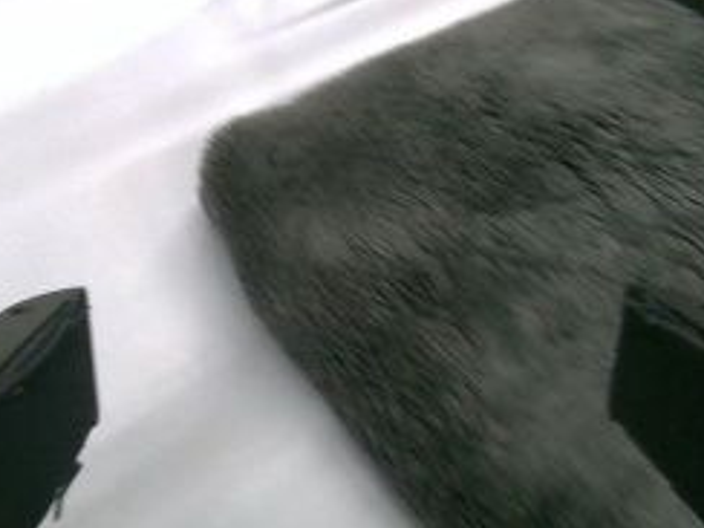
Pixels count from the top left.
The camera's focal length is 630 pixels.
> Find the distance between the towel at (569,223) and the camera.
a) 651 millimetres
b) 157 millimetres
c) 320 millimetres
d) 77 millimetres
b
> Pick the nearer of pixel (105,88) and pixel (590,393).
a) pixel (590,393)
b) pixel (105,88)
a
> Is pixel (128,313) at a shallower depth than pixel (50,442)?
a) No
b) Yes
a
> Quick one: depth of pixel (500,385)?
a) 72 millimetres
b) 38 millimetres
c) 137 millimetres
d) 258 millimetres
c
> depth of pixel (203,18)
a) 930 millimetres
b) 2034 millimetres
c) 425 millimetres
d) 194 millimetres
d
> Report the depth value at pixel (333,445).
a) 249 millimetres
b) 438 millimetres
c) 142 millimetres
c
